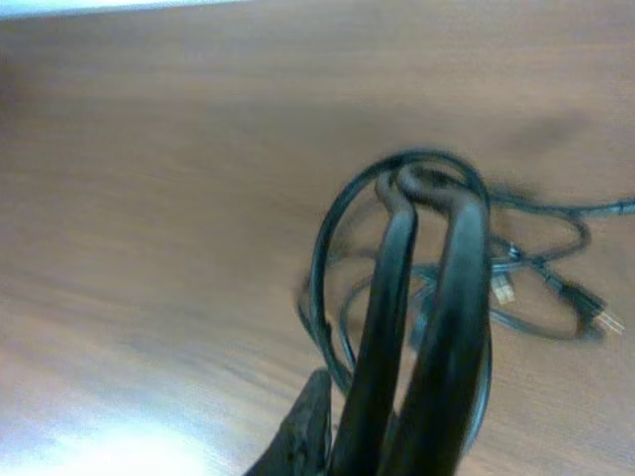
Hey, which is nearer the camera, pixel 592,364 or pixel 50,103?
Pixel 592,364.
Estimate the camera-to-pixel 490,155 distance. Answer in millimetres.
About 339 mm.
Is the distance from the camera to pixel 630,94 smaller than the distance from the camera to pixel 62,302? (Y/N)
Y.
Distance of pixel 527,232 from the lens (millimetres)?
About 310 mm.
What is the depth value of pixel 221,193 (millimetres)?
About 439 mm.
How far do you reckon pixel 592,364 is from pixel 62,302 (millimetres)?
About 500 mm.
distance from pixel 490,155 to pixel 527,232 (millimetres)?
About 71 mm.
